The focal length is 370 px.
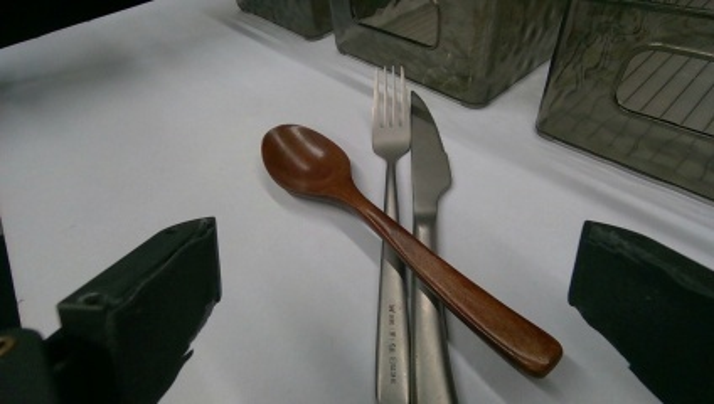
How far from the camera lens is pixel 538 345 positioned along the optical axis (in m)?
0.115

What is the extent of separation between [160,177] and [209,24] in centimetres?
25.3

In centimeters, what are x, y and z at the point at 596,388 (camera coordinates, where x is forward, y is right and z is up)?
(12.0, 8.0, -6.2)

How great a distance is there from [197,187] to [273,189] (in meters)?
0.049

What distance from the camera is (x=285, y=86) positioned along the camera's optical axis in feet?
0.940

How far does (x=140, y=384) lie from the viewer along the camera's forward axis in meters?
0.060

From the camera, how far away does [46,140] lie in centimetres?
28.0

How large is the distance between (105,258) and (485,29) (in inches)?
9.38

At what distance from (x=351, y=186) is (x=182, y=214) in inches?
3.90

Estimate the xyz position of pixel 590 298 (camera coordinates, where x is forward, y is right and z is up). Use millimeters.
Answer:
(82, 52, -22)

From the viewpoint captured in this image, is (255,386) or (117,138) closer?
(255,386)

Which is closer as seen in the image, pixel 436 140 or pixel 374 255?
pixel 374 255

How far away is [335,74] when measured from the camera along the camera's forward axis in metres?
0.288

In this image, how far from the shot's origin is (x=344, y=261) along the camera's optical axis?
0.553 feet

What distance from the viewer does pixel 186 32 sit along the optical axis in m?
0.394

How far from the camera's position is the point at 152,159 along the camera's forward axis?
24.5 centimetres

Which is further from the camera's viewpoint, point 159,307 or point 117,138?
point 117,138

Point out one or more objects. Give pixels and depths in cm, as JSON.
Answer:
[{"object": "wooden spoon", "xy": [396, 231], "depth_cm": 15.8}]
